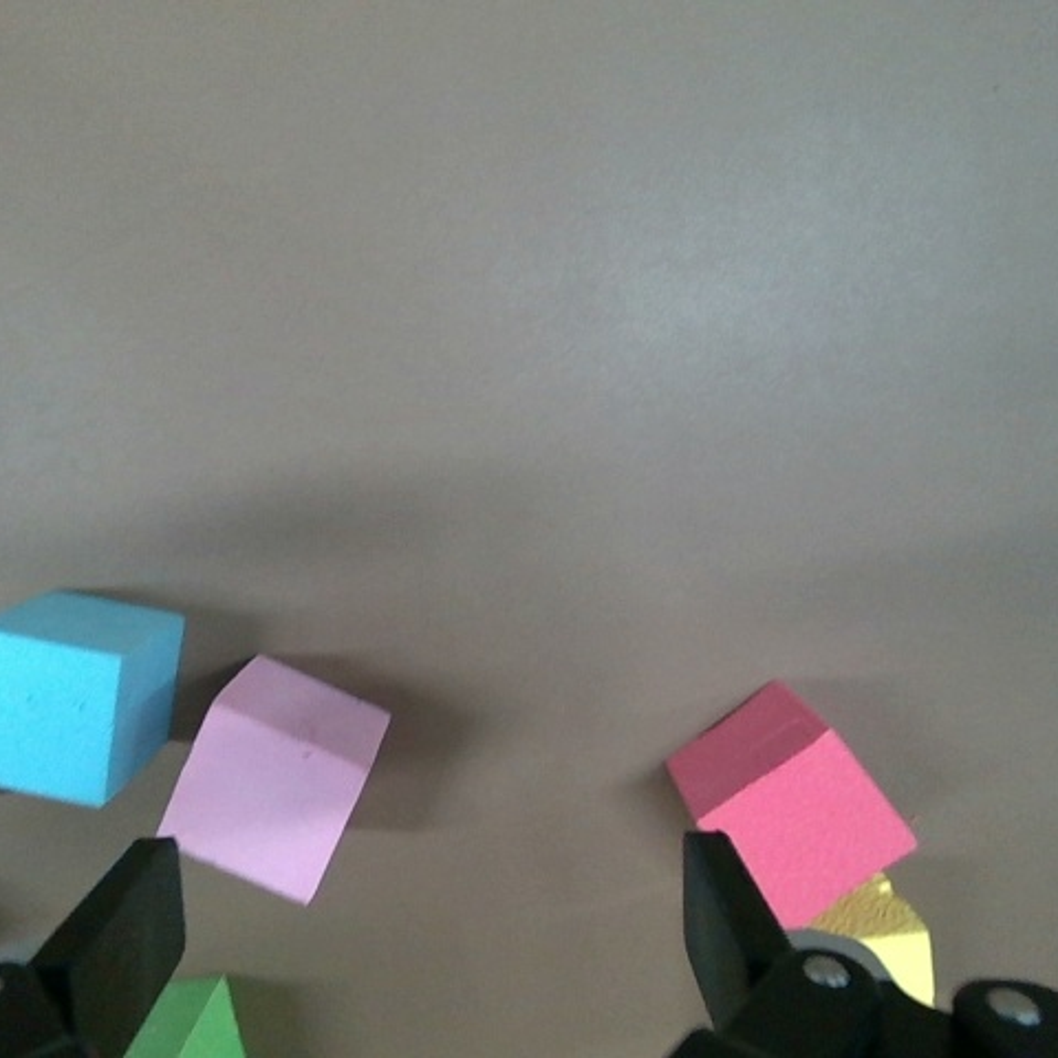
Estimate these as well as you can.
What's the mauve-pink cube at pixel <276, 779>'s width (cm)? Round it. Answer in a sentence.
The mauve-pink cube at pixel <276, 779> is approximately 6 centimeters in width.
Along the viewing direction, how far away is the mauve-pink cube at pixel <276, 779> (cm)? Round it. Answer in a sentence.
The camera is separated from the mauve-pink cube at pixel <276, 779> by 31 centimeters.
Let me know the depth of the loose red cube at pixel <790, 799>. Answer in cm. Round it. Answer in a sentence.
From the viewpoint of this photo, the loose red cube at pixel <790, 799> is 31 centimeters away.
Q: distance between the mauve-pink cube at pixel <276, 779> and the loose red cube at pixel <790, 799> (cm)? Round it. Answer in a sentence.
The 3D distance between the mauve-pink cube at pixel <276, 779> and the loose red cube at pixel <790, 799> comes to 19 centimeters.
